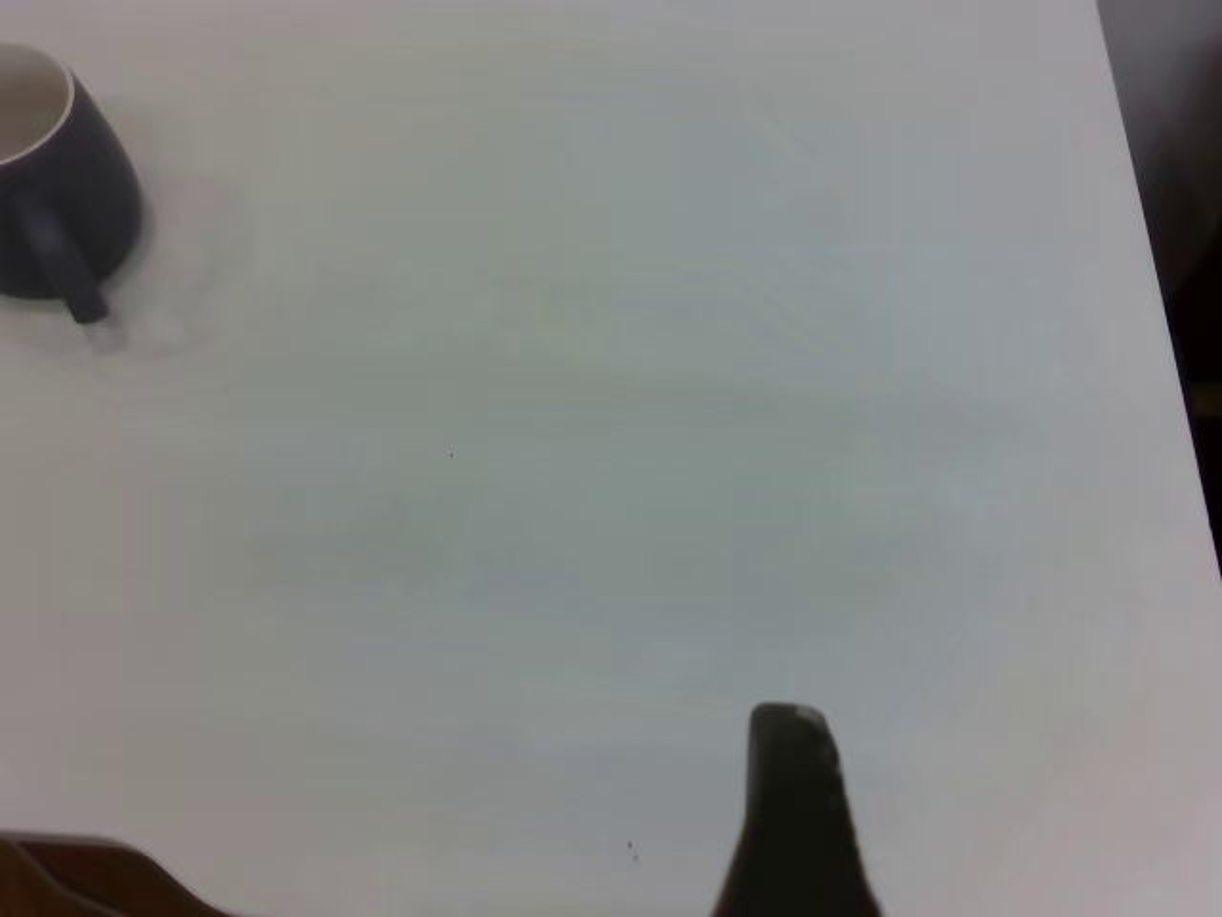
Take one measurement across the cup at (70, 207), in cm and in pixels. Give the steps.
Real size ~ 10.4 cm
Edge pixels: (70, 73), (70, 310)
Apparent size = 310 - 73 = 237 px
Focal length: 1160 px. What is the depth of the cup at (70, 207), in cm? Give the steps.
Distance = focal length * real size / apparent size = 1160 * 10.4 / 237 = 50.9 cm
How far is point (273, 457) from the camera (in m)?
0.532
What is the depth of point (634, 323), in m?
0.572
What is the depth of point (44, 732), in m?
0.471
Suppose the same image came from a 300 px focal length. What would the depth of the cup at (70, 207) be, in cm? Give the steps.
Distance = focal length * real size / apparent size = 300 * 10.4 / 237 = 13.2 cm
